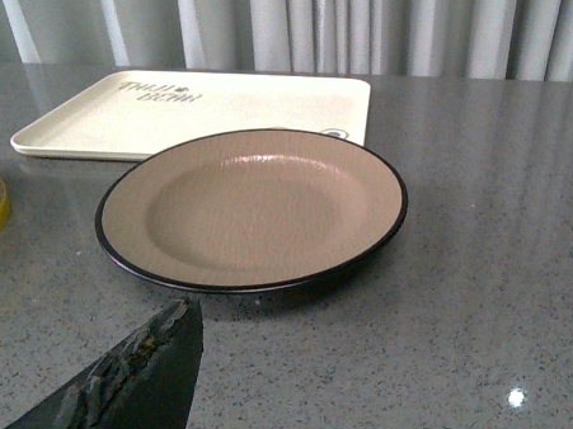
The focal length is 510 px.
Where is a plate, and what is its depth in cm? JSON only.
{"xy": [252, 211], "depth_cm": 39.8}
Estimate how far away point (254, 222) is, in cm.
38.3
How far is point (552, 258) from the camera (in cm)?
38.9
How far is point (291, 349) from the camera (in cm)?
30.3
